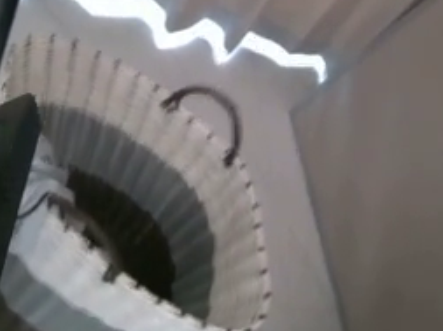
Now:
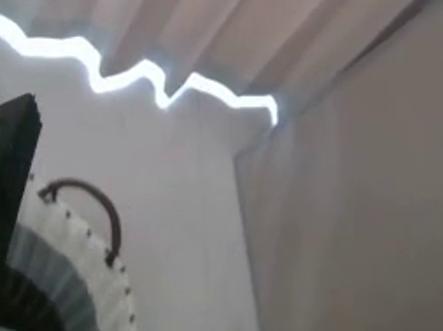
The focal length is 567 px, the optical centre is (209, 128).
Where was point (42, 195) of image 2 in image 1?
[166, 104]
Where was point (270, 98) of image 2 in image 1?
[318, 57]
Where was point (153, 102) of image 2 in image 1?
[211, 60]
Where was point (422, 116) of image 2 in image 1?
out of view
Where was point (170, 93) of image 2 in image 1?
[229, 51]
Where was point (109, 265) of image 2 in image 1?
[228, 165]
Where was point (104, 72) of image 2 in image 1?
[170, 28]
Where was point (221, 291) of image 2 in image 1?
[288, 227]
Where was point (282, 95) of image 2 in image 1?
[331, 53]
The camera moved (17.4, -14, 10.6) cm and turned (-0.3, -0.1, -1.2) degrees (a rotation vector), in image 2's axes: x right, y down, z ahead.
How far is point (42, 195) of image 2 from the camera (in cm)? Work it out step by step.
Same point in image 1: (166, 104)
Lens distortion: small
With the camera's turn undone = (166, 104) rotated by (0.3, 0.1, 1.2) degrees = (168, 100)
Shift in x = 168 - 42 = 126 px
Pixels from centre = 168 - 209 = -41 px
Depth = (focal length * move right - pixels from centre * move ahead) / shift = (567 * 17.4 - (-41) * 10.6) / 126 = (9865.8 - (-434.6)) / 126 = 10300.4 / 126 = 81.7 cm
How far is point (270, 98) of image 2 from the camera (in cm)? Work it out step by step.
Same point in image 1: (318, 57)
Lens distortion: small
With the camera's turn undone = (318, 57) rotated by (0.3, 0.1, 1.2) degrees = (321, 56)
Shift in x = 321 - 270 = 51 px
Pixels from centre = 321 - 209 = 112 px
Depth = (focal length * move right - pixels from centre * move ahead) / shift = (567 * 17.4 - 112 * 10.6) / 51 = (9865.8 - 1187.2) / 51 = 8678.6 / 51 = 170.2 cm
